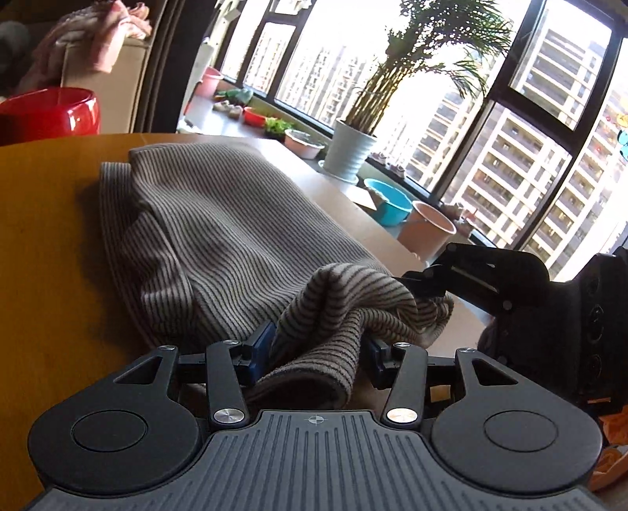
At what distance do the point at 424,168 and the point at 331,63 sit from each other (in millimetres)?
1343

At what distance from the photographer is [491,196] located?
1.707 m

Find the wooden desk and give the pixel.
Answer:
(51, 244)

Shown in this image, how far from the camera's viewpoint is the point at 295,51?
2460 millimetres

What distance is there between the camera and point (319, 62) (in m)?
2.341

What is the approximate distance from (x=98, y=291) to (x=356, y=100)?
2.036 meters

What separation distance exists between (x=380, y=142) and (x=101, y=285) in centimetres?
225.7

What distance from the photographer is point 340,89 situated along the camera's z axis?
2.308 m

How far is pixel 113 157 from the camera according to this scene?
0.917ft

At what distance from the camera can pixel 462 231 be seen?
1.768 metres

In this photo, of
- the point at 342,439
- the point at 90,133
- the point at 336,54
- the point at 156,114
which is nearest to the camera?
the point at 342,439

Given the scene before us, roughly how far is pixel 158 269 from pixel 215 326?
4.6 cm

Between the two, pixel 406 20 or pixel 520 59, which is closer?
pixel 520 59

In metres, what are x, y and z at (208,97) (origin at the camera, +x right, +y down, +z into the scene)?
(-1.237, -1.902, 2.918)

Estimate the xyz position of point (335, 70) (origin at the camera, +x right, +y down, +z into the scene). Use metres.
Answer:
(0.191, -1.718, 2.273)

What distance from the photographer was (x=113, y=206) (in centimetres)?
18.9

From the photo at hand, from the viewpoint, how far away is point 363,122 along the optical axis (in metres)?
1.810

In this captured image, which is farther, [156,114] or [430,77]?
[430,77]
